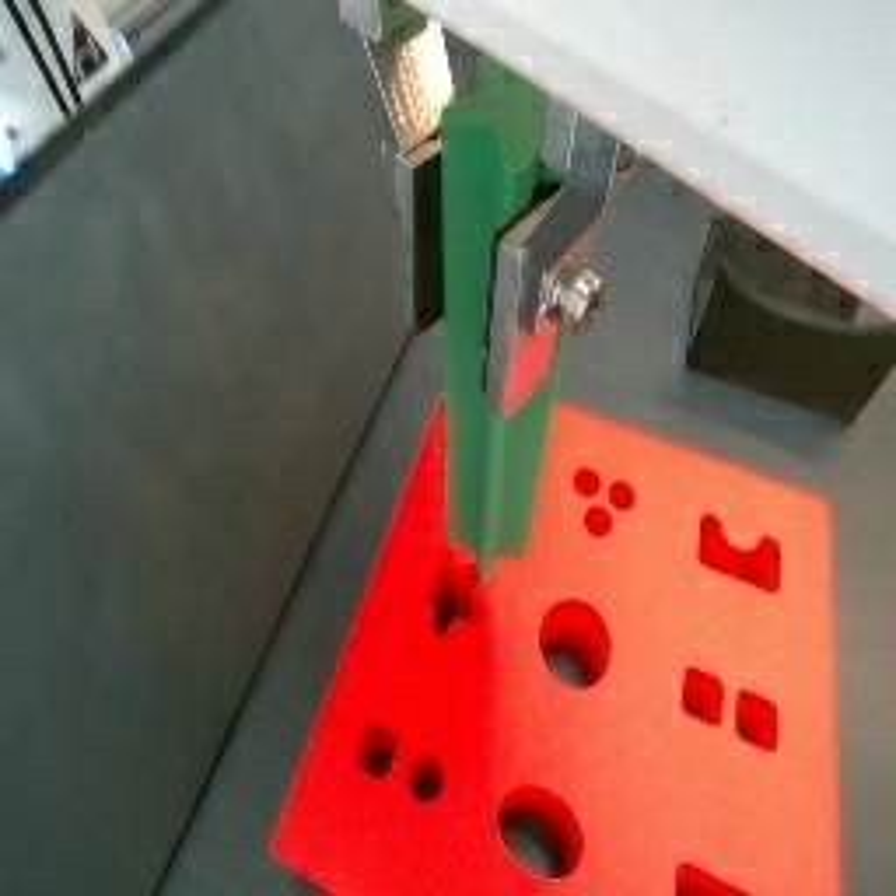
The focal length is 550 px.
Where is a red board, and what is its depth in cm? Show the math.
Location: (684, 736)
Edge pixels: (348, 652), (834, 652)
Apparent span = 834 - 348 = 486 px
Physical span: about 24.3 cm
Depth = focal length * physical span / apparent span = 550 * 24.3 / 486 = 27.5 cm
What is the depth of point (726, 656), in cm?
27.1
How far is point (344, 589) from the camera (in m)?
0.347
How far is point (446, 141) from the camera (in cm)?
12.1
